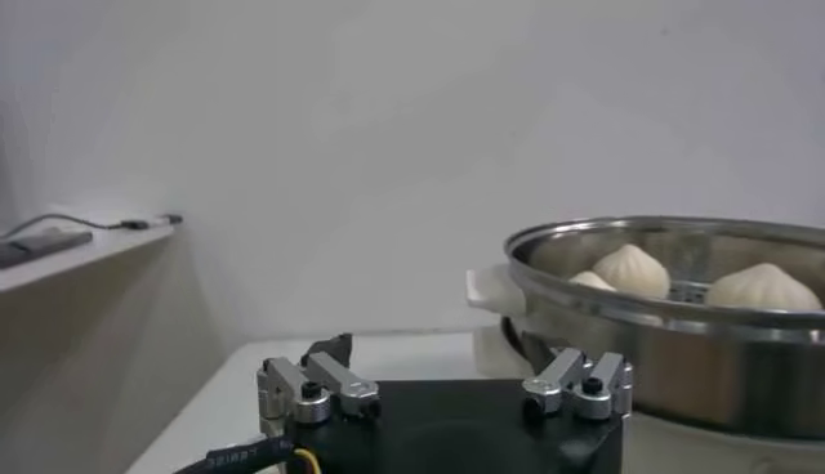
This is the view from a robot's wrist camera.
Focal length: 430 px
### Does the cream handle measure less than 4 inches from side to side?
Yep

### From where this photo was taken, how far away is the cream handle? Round it. Tell me briefly.
The estimated depth of the cream handle from the camera is 13 inches.

### Next, the distance between the cream handle at x=494, y=294 and the baozi at x=761, y=286. Round it. Tell me briefly.
The distance of the cream handle at x=494, y=294 from the baozi at x=761, y=286 is about 9 inches.

